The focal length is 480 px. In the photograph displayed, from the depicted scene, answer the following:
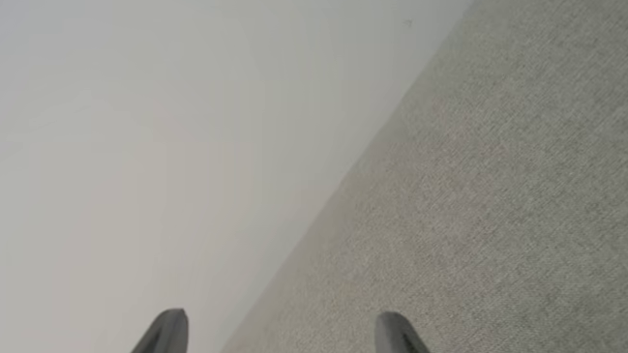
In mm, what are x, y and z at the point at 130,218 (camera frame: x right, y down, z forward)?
(-227, 51, 568)

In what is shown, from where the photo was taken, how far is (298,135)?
0.574 metres

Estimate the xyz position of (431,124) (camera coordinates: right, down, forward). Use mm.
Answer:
(68, -30, 293)

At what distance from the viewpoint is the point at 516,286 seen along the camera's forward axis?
0.601ft

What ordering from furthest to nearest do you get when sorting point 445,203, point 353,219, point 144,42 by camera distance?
point 144,42, point 353,219, point 445,203

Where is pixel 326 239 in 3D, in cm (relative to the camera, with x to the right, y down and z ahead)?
(0.9, 4.8, 35.9)

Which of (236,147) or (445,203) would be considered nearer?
(445,203)

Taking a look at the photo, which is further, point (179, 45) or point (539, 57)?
point (179, 45)

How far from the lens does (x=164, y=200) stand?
572mm

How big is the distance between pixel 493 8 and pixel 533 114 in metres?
0.098

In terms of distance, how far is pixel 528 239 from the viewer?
0.188 m

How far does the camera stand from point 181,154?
0.561m

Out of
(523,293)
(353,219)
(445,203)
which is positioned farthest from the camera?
(353,219)

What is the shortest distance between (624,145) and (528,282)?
0.057 metres

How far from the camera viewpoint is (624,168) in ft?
0.551

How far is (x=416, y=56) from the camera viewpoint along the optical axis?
0.550 metres

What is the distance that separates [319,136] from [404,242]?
0.333 metres

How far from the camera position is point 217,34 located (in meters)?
0.522

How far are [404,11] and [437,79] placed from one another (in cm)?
24.4

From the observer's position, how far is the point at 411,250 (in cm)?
25.1

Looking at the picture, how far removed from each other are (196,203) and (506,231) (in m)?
0.443

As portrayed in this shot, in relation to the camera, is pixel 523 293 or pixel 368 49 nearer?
pixel 523 293

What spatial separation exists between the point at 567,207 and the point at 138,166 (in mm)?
480
